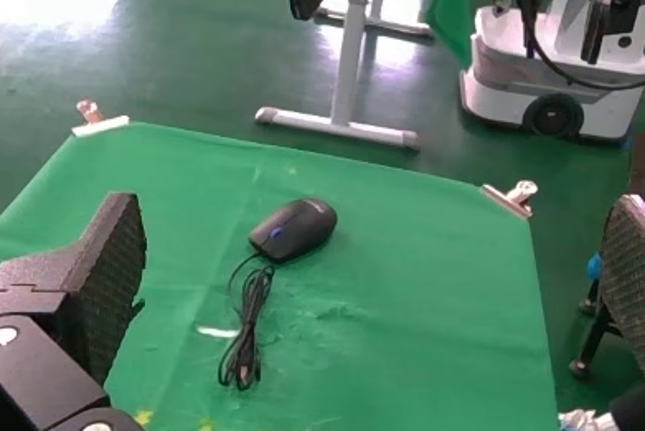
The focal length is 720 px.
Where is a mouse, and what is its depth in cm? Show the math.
Location: (296, 227)
Edge pixels: (280, 207), (308, 252)
Size in pixels = √((308 − 280)² + (252 − 207)²) = 53 px
Physical size ≈ 5.6 cm
Distance from the camera = focal length × physical size ÷ size in pixels = 720 × 5.6 ÷ 53 = 76.1 cm
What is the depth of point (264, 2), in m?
2.932
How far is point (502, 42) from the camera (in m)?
2.252
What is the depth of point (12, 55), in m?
2.352
